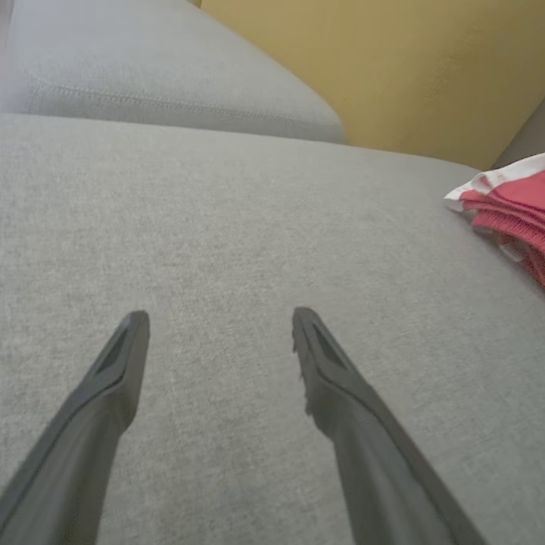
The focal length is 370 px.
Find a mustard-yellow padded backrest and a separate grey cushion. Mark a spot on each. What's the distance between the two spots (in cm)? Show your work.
Mustard-yellow padded backrest: at (432, 70), depth ≈ 57.1 cm
Separate grey cushion: at (136, 61), depth ≈ 52.4 cm
Gap in the image plane ≈ 45.5 cm
Depth gap = 57.1 − 52.4 = 4.7 cm
Distance = √(gap in the image plane² + depth gap²) = √(45.5² + 4.7²) = 45.7 cm
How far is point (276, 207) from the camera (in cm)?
24.5
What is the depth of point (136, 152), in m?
0.264
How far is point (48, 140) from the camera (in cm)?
25.1
